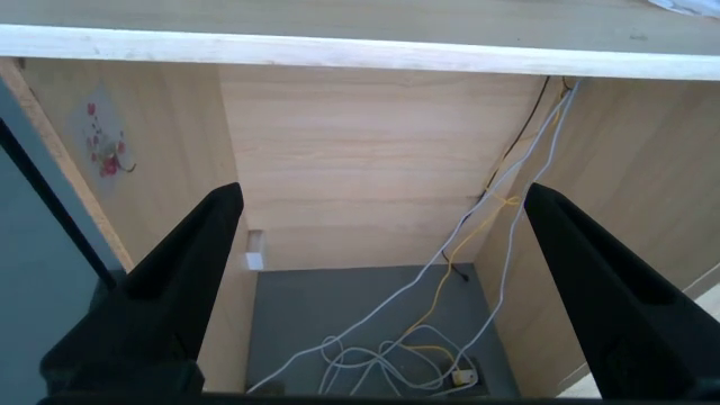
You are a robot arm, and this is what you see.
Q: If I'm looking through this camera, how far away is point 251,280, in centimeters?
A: Depth: 106.2 centimeters.
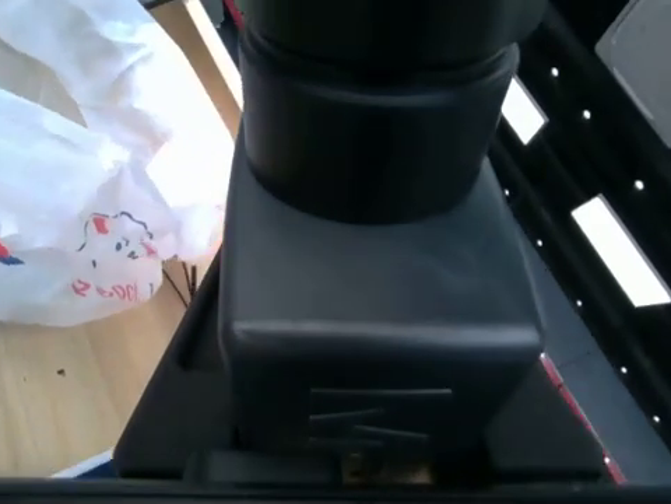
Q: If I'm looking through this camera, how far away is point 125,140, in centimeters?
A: Depth: 39.6 centimeters.
